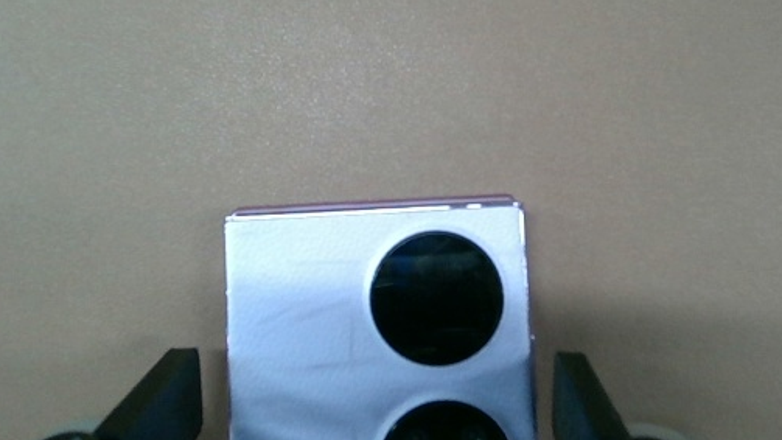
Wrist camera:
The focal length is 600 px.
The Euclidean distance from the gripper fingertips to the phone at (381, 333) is 2.3 cm.
